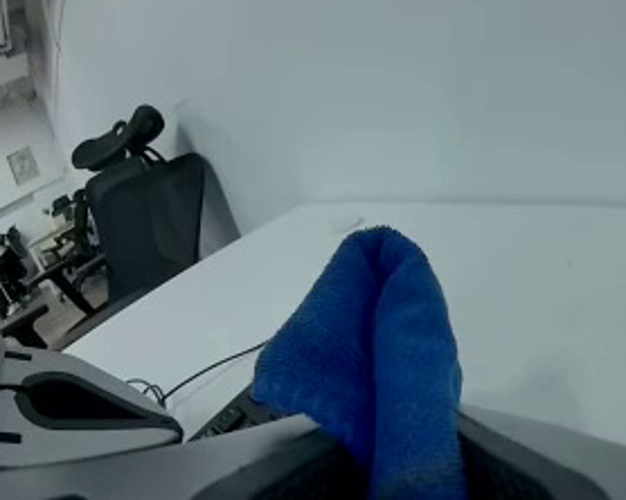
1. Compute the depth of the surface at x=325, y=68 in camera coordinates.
Looks like 18.9 inches.
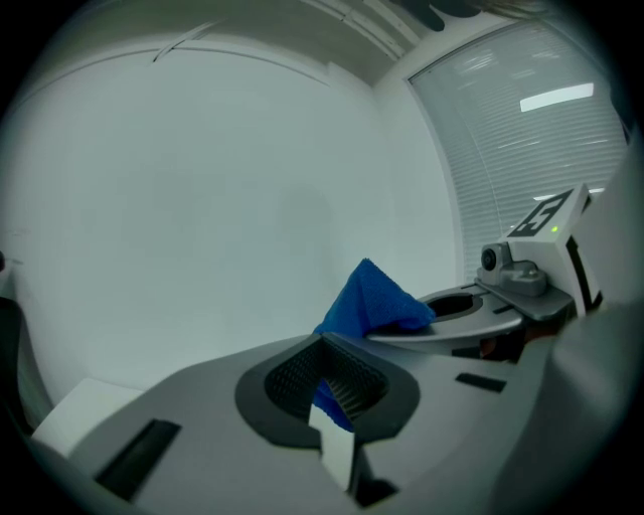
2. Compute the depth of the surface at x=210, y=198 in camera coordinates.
Looks like 12.5 inches.
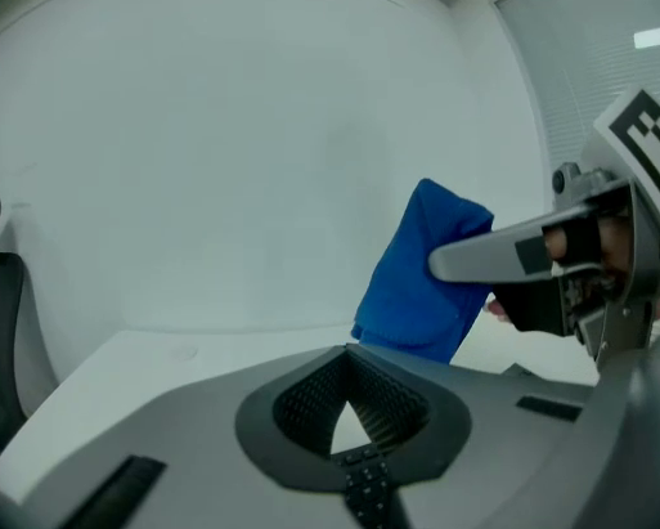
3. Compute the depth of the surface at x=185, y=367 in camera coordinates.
Looks like 11.5 inches.
